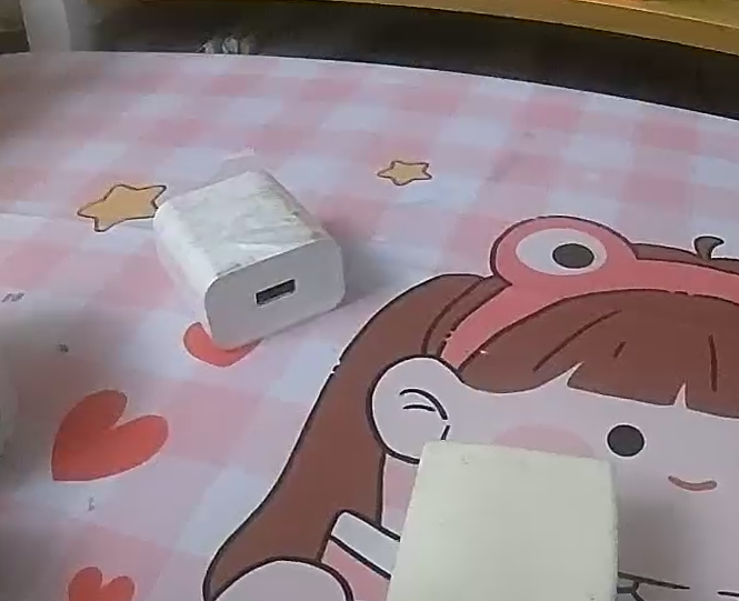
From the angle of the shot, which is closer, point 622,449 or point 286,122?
point 622,449

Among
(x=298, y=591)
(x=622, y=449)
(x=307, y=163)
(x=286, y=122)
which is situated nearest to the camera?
(x=298, y=591)

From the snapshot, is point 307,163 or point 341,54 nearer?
point 307,163

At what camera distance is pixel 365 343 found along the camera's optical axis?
238 mm

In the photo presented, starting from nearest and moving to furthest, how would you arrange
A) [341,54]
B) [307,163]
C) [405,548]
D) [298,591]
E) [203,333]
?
[405,548]
[298,591]
[203,333]
[307,163]
[341,54]

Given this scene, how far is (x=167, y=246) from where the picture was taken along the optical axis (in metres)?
0.25

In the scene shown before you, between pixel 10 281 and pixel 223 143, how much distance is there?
11.3cm

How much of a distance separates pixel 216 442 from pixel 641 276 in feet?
0.47

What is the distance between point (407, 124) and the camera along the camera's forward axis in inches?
13.84

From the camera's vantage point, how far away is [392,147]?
33.6cm

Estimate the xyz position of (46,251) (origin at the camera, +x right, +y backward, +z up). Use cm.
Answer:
(-12.1, -29.4, 2.1)

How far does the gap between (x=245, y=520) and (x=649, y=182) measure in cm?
20.6

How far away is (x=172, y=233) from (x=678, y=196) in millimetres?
184

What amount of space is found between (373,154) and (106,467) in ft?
0.57

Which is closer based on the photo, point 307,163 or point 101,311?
point 101,311

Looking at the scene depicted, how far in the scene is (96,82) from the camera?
42.8 cm

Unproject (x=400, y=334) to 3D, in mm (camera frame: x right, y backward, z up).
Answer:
(9, -241, -10)

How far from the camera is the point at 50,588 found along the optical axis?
0.18m

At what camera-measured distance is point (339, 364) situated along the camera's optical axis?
0.23m

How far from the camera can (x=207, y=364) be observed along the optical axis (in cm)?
23.6

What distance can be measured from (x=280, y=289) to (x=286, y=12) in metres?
0.33

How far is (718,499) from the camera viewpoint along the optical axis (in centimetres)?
18.3

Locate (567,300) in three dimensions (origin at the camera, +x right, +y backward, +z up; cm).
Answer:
(6.0, -25.0, 0.1)
